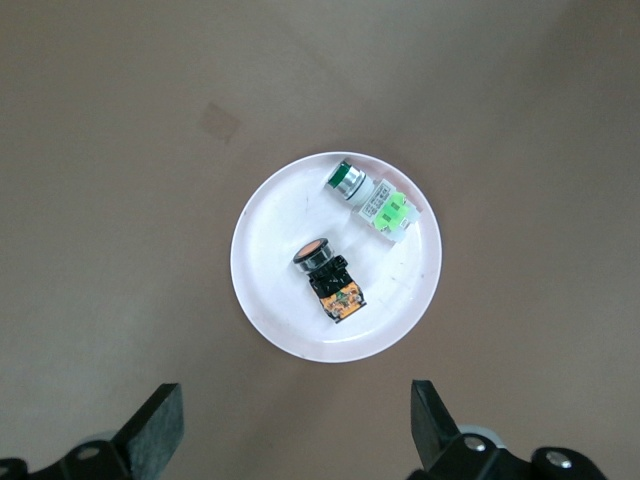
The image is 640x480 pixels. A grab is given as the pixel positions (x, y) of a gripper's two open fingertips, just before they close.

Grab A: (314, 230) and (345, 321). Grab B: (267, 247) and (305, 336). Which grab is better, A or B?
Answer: A

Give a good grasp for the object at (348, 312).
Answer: [[302, 294], [357, 257]]

